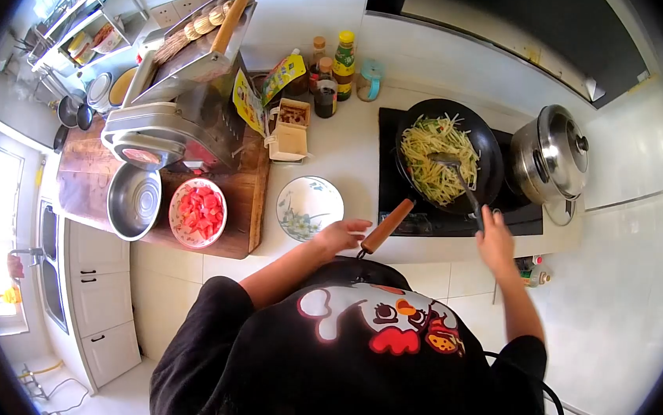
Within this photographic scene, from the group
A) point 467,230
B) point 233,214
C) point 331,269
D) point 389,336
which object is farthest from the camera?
point 467,230

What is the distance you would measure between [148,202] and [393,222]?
723 millimetres

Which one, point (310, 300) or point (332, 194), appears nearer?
point (310, 300)

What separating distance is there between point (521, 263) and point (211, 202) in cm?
182.5

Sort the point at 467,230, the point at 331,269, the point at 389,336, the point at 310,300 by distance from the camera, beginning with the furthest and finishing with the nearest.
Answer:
1. the point at 467,230
2. the point at 331,269
3. the point at 310,300
4. the point at 389,336

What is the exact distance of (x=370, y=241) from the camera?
0.474 meters

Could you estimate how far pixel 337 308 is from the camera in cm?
23.2

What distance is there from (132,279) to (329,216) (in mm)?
1525

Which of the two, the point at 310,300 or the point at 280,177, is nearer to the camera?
the point at 310,300

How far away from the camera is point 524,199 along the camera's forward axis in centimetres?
71.2

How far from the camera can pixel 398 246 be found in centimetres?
141.2

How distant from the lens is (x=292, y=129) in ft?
2.176

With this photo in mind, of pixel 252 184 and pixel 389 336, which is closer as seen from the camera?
pixel 389 336

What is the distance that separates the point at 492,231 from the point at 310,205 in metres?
0.472

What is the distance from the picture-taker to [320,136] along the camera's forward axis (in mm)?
702

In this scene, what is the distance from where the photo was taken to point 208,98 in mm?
464

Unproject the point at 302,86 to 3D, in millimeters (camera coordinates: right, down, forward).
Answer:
(-90, -362, 661)

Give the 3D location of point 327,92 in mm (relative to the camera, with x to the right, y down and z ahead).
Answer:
(-11, -299, 583)

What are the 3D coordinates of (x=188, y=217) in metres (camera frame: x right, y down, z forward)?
(-0.387, 0.033, 0.575)

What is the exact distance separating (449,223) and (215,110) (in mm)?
719

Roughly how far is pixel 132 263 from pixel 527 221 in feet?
7.231

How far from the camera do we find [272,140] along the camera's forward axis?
60.4cm

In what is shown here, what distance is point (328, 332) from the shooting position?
0.209 meters
